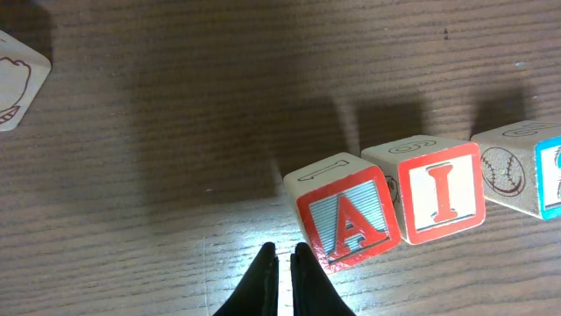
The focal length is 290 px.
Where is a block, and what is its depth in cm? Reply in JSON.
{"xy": [337, 190], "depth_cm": 8.9}
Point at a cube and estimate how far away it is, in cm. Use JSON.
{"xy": [521, 145], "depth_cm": 10.3}
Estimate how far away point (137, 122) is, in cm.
10.7
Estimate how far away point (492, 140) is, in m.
0.117
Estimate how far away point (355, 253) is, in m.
0.092
